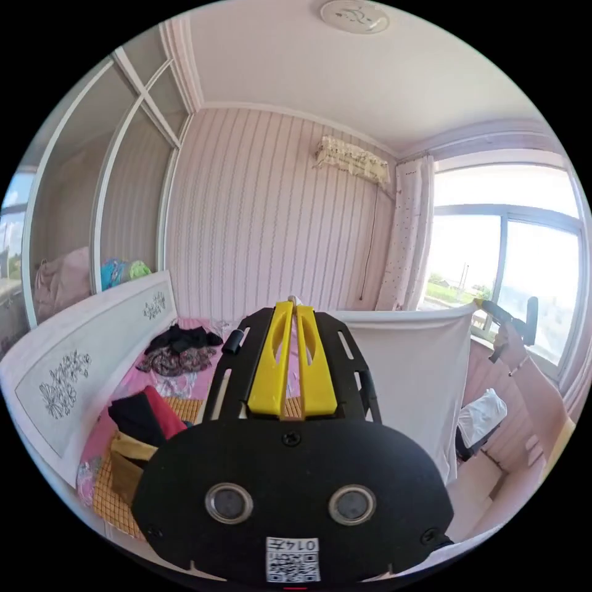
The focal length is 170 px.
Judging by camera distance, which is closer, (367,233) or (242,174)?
(242,174)

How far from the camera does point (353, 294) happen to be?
225.9 cm

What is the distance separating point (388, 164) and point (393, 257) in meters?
1.36

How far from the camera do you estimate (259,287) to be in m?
1.86

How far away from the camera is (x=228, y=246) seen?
160.7cm

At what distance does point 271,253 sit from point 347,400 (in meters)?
1.82

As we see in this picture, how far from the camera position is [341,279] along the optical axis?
2.13m

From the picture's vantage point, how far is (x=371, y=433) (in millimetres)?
45

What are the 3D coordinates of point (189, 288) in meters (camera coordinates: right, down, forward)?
(-1.126, -0.135, 1.597)

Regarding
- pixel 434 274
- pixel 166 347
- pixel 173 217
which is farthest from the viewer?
pixel 434 274

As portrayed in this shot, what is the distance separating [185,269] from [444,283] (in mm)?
2806

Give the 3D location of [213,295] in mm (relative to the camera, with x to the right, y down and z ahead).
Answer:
(-891, -66, 1707)

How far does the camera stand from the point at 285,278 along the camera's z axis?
1.91 metres

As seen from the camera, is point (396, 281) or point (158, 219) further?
point (396, 281)

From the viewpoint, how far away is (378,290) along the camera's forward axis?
7.668 ft

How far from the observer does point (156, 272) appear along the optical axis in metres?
1.32

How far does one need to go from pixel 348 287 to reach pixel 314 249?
0.69 meters

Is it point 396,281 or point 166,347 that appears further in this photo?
point 396,281

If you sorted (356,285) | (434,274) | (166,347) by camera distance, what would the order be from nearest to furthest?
(166,347) < (434,274) < (356,285)

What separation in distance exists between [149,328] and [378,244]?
269.1cm

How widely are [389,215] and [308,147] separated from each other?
4.573 feet

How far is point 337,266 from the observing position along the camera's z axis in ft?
6.75

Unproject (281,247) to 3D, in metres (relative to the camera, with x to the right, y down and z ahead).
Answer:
(-0.177, -0.568, 1.785)
